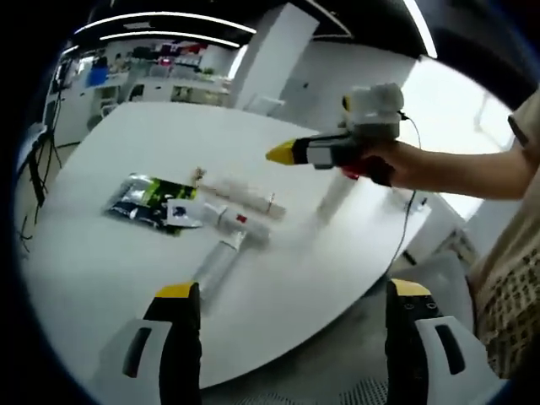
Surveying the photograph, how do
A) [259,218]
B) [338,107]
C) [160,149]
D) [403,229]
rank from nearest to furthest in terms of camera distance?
[259,218] < [160,149] < [403,229] < [338,107]

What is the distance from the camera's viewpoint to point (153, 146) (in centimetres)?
35.6

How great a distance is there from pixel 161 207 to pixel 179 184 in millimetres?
72

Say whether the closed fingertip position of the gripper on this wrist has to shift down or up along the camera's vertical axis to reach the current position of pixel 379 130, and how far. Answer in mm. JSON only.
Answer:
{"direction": "up", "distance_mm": 143}

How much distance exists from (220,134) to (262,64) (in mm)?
2364

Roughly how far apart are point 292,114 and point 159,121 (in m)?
3.12

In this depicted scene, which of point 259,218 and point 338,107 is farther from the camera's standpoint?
point 338,107

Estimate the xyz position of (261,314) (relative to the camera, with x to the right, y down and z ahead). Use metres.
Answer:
(-0.033, 0.130, 0.190)

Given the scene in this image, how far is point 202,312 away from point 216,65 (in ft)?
18.91

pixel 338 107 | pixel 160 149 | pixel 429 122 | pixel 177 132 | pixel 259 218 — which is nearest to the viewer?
pixel 259 218

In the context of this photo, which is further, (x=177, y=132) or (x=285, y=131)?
(x=285, y=131)

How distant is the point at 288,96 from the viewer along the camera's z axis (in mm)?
3124

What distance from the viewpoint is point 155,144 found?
366mm

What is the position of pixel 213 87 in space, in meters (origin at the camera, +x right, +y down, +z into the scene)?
(-1.085, -1.767, 2.019)

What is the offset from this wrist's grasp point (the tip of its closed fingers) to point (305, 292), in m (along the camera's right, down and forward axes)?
(0.029, 0.073, 0.116)

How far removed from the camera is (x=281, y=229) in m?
0.33

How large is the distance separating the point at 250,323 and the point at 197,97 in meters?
4.90

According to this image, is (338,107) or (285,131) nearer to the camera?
(285,131)

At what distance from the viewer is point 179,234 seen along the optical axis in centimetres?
22.4

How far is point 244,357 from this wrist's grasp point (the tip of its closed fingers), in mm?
120

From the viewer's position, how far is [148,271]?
161mm

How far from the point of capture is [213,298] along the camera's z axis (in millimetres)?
180

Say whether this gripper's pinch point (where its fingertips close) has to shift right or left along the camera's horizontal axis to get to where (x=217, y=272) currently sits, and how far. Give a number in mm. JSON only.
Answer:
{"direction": "left", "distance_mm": 79}

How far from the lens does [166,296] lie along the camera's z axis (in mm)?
72

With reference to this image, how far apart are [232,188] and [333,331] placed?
322 mm

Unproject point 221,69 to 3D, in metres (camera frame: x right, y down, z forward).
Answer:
(-1.923, -4.006, 3.760)

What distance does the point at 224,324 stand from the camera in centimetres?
16.1
